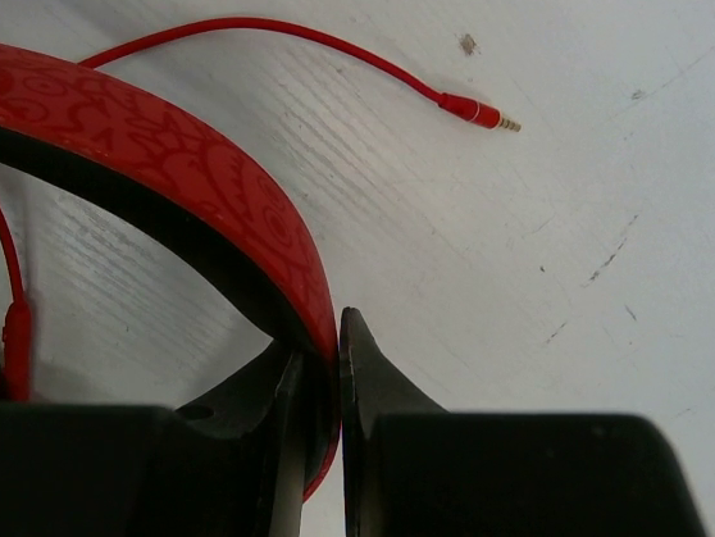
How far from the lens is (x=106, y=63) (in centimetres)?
14.2

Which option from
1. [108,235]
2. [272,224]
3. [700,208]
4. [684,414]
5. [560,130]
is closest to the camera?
[272,224]

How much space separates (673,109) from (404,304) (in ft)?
0.428

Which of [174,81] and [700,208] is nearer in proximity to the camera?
[174,81]

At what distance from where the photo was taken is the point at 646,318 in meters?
0.234

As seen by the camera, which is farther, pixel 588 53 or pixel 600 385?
pixel 600 385

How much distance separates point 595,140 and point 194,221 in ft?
0.530

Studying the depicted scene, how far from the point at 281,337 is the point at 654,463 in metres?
0.086

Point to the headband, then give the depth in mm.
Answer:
[171, 165], 89 mm

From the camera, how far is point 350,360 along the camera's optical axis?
102 millimetres

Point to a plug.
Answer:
(478, 112)

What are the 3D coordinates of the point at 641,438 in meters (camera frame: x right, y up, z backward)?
(0.020, -0.012, -0.036)

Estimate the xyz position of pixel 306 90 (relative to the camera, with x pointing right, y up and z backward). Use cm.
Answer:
(-1.6, 5.7, -15.9)

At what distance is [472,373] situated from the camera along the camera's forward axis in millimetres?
219

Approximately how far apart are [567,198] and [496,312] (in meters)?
0.054

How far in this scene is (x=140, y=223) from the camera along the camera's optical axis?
0.316 feet

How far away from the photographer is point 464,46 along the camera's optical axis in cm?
16.6

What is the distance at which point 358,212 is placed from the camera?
0.585 feet

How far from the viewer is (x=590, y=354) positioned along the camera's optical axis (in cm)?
23.3

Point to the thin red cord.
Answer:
[283,27]
